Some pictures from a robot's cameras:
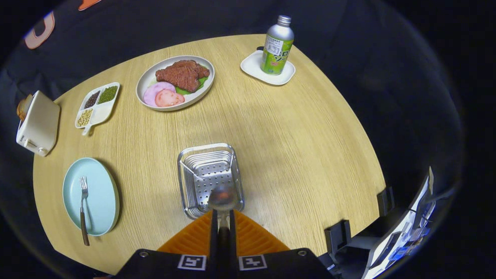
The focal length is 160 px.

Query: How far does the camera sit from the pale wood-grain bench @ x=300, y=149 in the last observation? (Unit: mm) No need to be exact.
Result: 320mm
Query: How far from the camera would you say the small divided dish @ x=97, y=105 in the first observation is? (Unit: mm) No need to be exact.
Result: 312mm
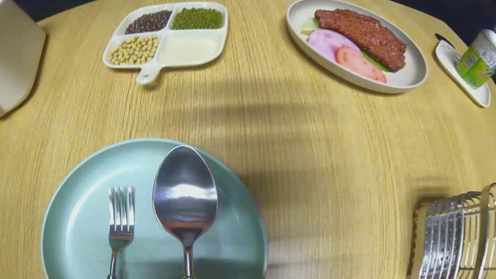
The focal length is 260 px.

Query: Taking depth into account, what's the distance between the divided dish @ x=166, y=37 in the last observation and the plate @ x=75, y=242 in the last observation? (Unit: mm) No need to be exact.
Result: 305mm
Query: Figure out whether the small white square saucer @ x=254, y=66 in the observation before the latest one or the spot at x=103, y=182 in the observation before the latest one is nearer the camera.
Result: the spot at x=103, y=182 in the observation before the latest one
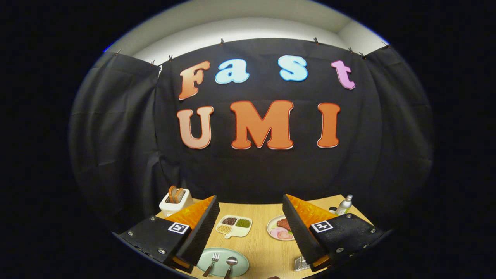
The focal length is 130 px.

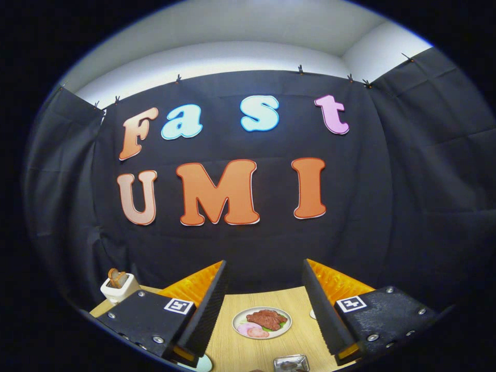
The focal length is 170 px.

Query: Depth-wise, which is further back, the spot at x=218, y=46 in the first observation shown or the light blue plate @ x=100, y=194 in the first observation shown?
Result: the spot at x=218, y=46 in the first observation shown
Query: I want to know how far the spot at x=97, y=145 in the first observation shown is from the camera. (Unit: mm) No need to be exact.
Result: 280mm
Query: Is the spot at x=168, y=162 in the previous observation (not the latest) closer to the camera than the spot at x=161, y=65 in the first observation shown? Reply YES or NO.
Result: NO
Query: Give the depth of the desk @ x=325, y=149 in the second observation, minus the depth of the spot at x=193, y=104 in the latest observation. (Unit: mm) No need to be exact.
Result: -492mm
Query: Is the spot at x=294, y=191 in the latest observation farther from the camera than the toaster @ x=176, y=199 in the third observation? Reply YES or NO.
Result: YES
